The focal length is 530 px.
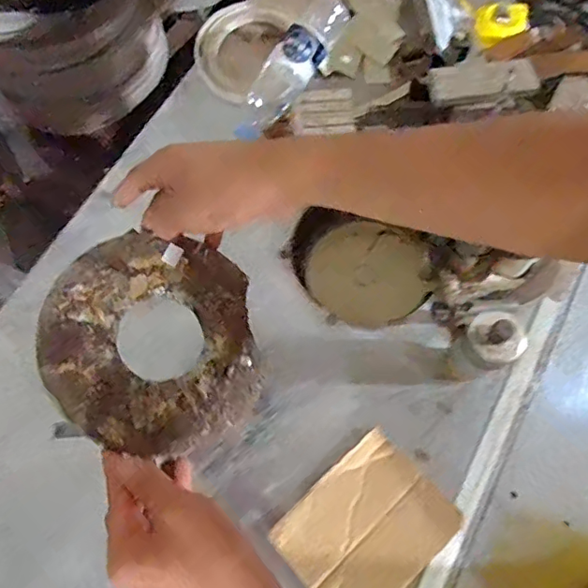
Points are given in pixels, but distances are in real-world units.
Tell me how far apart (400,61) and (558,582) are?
2.297 feet

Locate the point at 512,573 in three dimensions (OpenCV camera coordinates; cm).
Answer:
(23.4, 29.9, 56.4)

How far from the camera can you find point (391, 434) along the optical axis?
0.604 metres

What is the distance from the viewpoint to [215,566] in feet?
1.060

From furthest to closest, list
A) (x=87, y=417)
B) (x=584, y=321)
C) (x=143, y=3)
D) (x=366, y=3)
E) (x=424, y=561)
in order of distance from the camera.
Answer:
1. (x=143, y=3)
2. (x=366, y=3)
3. (x=584, y=321)
4. (x=424, y=561)
5. (x=87, y=417)

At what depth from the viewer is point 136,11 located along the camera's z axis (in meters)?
1.547

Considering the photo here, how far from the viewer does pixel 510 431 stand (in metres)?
0.607

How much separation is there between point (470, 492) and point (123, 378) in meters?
0.391

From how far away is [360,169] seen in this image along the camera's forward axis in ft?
1.196

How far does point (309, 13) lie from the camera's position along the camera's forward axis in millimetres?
770

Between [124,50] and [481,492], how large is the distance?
5.066 ft

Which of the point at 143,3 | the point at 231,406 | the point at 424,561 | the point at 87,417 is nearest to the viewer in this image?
the point at 87,417

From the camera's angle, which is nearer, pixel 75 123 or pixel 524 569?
pixel 524 569

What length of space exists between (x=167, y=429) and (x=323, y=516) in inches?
9.17

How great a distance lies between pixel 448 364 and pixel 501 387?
0.219ft

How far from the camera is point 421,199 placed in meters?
0.362

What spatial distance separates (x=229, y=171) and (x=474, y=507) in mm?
444

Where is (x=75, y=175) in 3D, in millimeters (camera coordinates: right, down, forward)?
(-673, -365, 1623)

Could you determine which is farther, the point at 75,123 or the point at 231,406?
the point at 75,123

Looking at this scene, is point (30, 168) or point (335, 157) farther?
point (30, 168)

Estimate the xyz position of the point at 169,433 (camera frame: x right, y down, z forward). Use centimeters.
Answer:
(-10.2, 11.5, 43.1)

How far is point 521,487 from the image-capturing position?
584 mm

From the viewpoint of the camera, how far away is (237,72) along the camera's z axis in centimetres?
79.2
